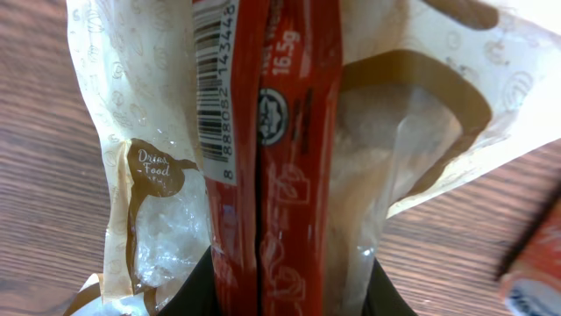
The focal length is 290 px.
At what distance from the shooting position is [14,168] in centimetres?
12.7

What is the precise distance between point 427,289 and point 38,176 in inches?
7.81

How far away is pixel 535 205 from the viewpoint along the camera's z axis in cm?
12.8

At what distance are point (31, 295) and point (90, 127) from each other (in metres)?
0.11

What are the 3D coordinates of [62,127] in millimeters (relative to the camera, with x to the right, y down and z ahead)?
(-93, -13, 119)

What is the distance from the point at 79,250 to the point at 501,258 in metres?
0.21

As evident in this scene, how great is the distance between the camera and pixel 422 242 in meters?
0.14

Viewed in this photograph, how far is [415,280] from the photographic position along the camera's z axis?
0.481 feet

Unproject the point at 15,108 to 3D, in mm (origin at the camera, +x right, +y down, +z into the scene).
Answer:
(-110, -21, 117)

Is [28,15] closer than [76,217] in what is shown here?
Yes

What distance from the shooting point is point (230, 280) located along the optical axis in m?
0.06

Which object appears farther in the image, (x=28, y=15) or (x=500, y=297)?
(x=500, y=297)

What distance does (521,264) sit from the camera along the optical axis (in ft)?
0.43

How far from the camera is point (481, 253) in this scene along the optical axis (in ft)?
0.46

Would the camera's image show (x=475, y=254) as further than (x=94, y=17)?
Yes

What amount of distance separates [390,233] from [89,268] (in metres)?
0.15

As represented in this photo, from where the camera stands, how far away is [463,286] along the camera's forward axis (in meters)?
0.15

